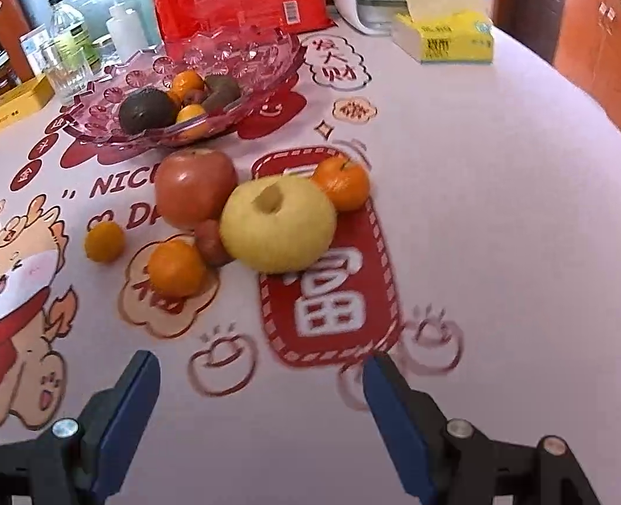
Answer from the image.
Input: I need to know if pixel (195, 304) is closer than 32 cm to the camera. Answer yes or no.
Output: yes
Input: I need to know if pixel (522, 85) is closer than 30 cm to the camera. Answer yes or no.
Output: no
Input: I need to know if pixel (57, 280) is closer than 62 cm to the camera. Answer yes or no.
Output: yes
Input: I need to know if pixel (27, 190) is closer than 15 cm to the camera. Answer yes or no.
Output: no
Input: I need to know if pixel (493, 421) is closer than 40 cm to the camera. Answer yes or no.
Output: yes
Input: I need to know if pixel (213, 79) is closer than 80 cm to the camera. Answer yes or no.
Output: yes
